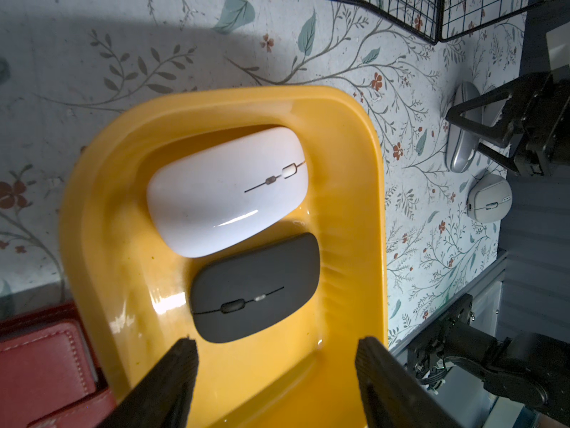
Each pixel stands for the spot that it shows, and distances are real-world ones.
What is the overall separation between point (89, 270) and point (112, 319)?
2.0 cm

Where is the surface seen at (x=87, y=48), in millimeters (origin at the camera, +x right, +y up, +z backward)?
(-97, 76, -113)

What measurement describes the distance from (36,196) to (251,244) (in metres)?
0.119

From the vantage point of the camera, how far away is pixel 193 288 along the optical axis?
144 millimetres

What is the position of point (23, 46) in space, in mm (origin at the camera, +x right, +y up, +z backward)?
(-116, 70, -100)

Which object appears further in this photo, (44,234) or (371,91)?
(371,91)

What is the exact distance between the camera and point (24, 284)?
0.112 metres

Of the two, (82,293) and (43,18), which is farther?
(43,18)

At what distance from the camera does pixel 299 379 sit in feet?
0.736

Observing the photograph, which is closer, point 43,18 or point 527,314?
point 43,18

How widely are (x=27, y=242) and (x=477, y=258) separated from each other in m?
0.600

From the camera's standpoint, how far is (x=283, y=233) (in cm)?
19.2

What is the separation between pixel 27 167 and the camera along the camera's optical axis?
10.7 centimetres

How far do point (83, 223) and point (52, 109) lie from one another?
0.077 metres

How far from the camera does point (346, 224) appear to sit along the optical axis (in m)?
0.185

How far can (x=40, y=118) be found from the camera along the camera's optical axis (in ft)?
0.350

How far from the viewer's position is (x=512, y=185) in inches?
21.27

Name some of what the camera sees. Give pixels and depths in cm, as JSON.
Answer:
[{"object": "flat glossy white mouse", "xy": [224, 193], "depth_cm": 13.6}, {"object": "flat matte black mouse", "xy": [254, 286], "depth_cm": 15.6}]
